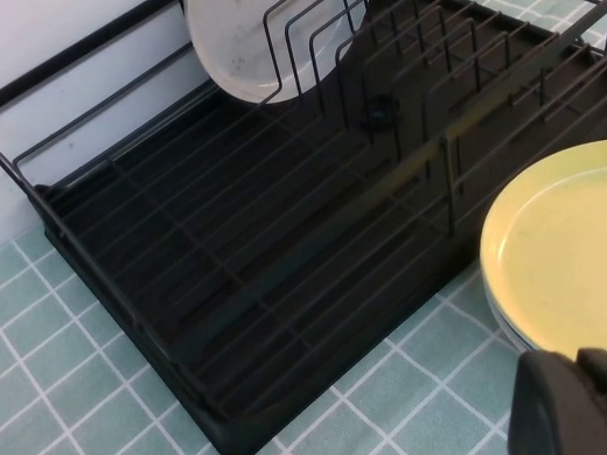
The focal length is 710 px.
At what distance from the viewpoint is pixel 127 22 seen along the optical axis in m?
0.601

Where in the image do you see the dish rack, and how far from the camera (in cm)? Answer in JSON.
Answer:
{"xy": [271, 238], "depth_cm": 56.3}

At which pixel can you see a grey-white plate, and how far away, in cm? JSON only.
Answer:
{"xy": [235, 7], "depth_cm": 58.1}

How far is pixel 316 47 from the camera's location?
65.2 centimetres

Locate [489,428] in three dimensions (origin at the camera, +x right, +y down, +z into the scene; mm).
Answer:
(114, 124, 440)

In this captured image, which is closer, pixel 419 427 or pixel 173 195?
pixel 419 427

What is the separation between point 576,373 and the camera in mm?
103

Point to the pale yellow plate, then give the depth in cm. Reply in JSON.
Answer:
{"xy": [599, 243], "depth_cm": 46.8}

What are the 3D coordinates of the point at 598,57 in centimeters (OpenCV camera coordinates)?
(25.6, -14.8, 62.3)

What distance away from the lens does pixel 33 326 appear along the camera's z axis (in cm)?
57.6

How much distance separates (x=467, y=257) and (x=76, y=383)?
0.996ft

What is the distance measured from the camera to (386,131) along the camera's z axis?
0.621 meters

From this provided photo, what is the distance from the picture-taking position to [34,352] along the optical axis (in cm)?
55.8

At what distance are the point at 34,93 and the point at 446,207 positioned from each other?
0.346 meters

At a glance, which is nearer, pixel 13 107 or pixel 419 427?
pixel 419 427

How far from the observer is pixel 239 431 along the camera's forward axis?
44.6 centimetres

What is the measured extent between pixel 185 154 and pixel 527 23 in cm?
33.8

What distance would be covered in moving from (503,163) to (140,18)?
326 millimetres

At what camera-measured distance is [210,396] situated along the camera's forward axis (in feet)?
1.534
